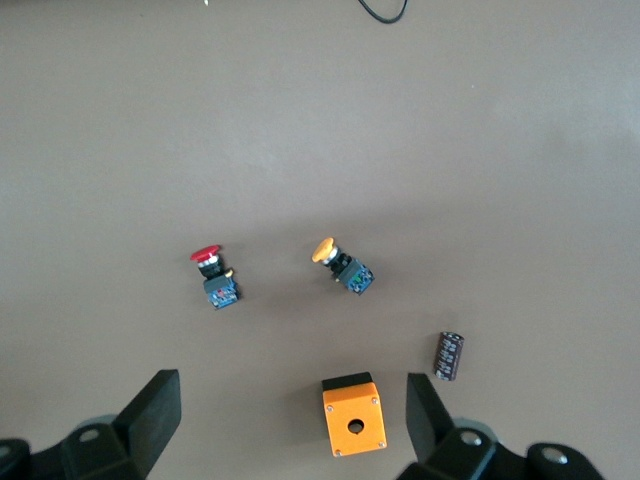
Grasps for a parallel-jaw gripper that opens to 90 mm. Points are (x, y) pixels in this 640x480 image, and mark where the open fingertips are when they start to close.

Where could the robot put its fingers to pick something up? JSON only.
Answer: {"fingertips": [[328, 281], [356, 248]]}

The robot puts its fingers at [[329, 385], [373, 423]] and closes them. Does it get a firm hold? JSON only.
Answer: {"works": false, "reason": "finger_hits_object"}

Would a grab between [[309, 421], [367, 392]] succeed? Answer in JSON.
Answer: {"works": false, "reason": "finger_hits_object"}

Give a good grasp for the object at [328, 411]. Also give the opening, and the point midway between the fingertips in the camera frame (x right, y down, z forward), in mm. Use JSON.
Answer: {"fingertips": [[320, 419], [385, 406]], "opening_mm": 90, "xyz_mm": [42, 235, 529]}

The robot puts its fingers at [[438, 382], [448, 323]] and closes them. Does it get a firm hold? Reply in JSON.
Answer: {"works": true}

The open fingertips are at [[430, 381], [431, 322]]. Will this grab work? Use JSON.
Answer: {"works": false, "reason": "slips"}

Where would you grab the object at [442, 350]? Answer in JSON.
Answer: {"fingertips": [[427, 352], [465, 354]]}

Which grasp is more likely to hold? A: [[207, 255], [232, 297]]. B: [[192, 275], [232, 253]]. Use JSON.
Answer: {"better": "B", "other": "too_narrow"}

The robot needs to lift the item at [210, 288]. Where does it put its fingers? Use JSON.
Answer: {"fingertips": [[198, 283], [239, 265]]}

